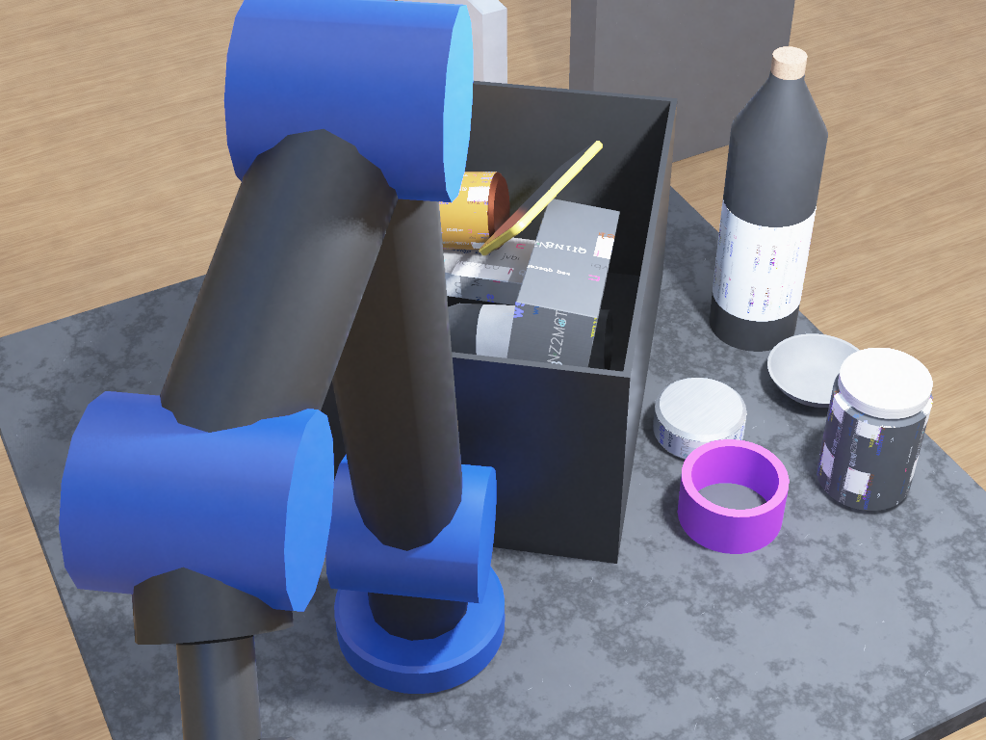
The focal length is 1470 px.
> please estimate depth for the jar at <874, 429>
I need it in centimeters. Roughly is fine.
124
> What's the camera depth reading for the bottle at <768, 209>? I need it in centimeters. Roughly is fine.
136
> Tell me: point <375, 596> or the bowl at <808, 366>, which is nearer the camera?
point <375, 596>
